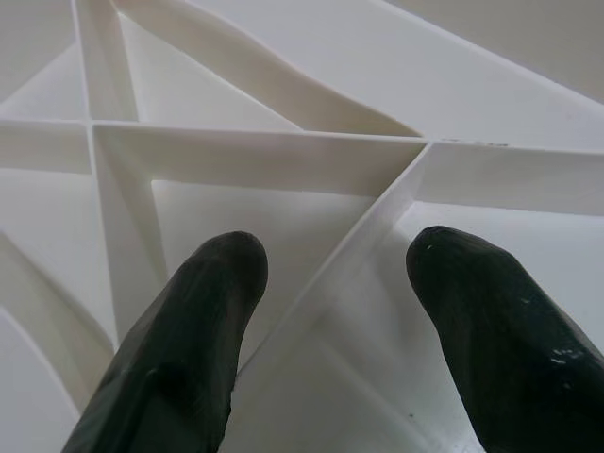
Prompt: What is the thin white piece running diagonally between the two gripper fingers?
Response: It is a raised rib or dividing wall on the white surface.

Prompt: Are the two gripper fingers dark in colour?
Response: Yes, both gripper fingers are dark.

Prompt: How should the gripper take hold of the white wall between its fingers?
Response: Pinch it gently from both sides.

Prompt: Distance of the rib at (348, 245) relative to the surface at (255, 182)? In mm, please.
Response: 46mm

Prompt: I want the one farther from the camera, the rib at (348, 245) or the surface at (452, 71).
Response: the surface at (452, 71)

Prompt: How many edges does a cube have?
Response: Twelve edges.

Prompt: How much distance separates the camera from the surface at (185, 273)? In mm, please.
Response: 72mm

